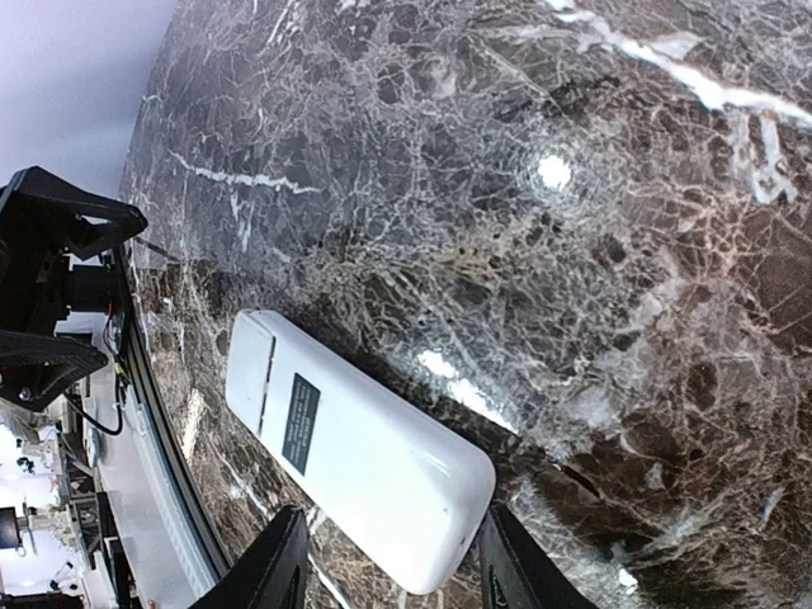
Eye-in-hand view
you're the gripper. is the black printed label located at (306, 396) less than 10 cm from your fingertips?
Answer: Yes
